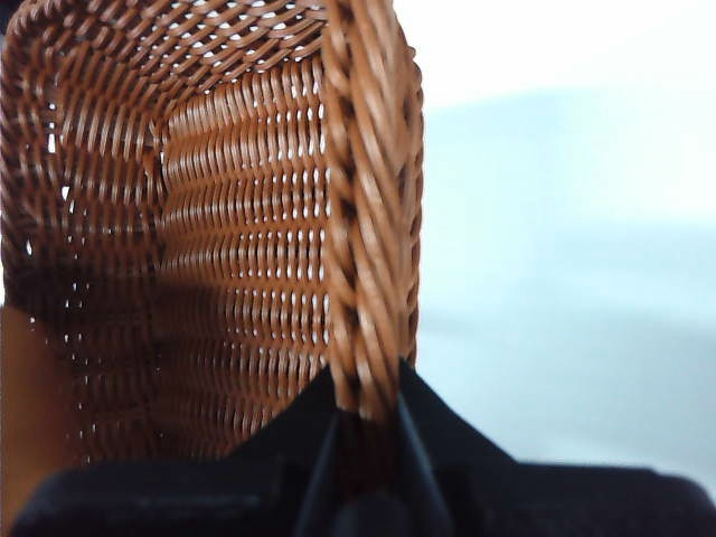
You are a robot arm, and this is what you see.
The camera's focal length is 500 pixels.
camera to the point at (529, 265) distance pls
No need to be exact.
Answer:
about 0.29 meters
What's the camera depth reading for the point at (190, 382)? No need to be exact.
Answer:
about 0.23 meters
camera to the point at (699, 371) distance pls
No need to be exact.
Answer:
about 0.24 meters
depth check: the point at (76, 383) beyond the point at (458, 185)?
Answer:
no
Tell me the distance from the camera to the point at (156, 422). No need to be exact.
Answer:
about 0.25 meters
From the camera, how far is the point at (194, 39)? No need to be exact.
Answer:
about 0.21 meters
